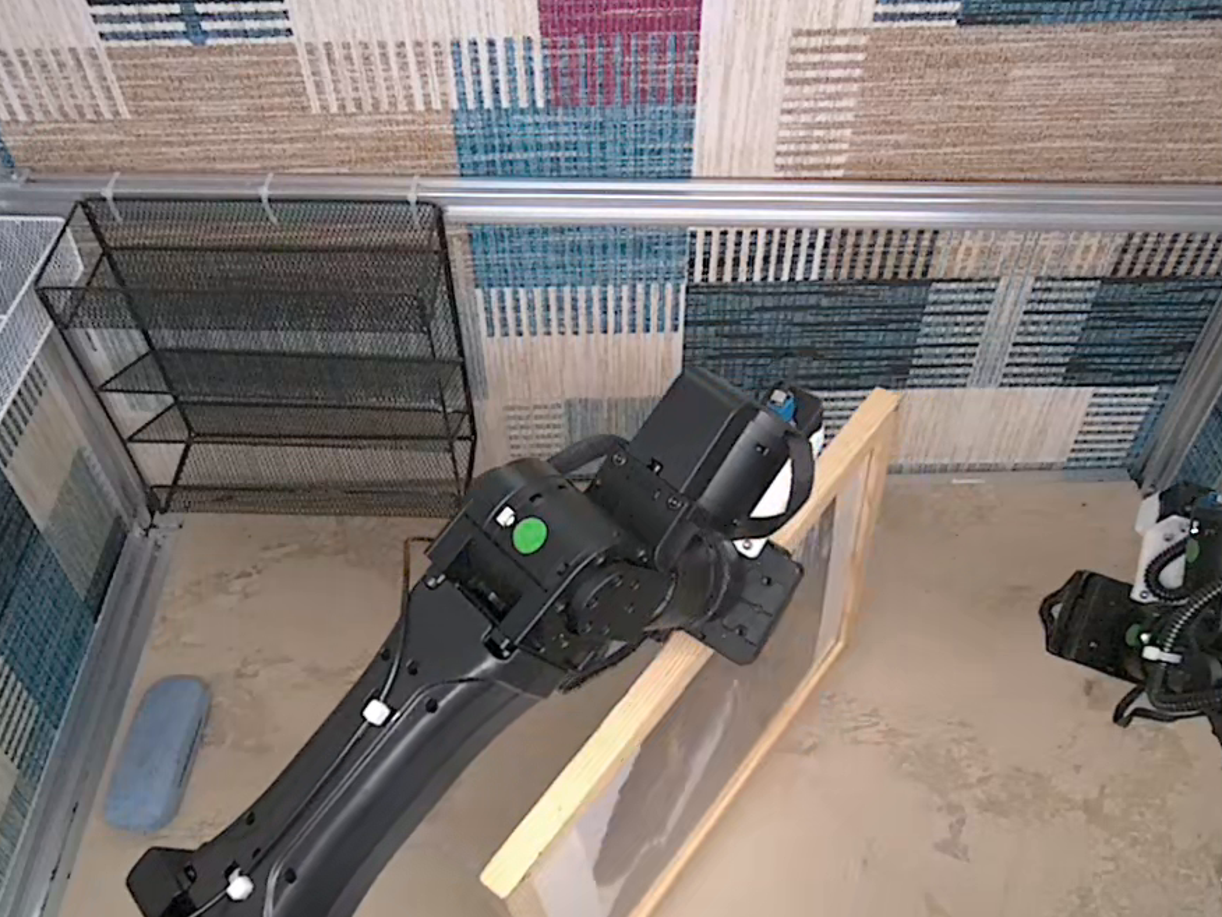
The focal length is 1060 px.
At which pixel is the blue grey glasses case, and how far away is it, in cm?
(159, 748), 98.3 cm
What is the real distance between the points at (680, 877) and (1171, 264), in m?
0.784
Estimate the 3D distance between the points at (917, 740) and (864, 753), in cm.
5.5
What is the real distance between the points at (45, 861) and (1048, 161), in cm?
114.9
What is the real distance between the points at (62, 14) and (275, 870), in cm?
76.8
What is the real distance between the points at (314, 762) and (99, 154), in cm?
75.6
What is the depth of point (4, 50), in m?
0.871
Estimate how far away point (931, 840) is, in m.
0.949
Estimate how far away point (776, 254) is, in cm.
105.6
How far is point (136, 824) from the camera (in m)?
0.948
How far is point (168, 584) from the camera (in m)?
1.164
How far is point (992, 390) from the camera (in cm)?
119.3
